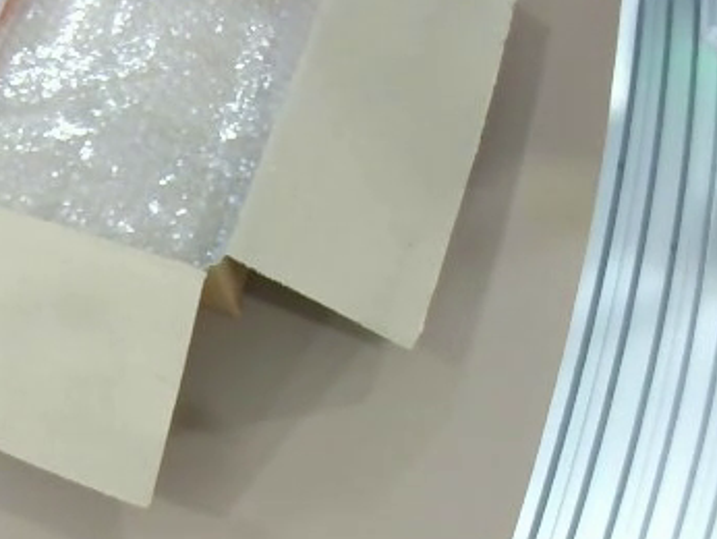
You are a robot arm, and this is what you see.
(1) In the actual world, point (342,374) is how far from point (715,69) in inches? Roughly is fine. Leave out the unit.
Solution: 20
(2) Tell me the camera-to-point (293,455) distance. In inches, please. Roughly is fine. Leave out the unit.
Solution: 16
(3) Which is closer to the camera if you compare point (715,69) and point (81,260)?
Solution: point (81,260)
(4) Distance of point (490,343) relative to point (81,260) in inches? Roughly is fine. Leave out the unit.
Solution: 9
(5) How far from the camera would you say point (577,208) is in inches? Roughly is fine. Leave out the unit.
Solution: 18
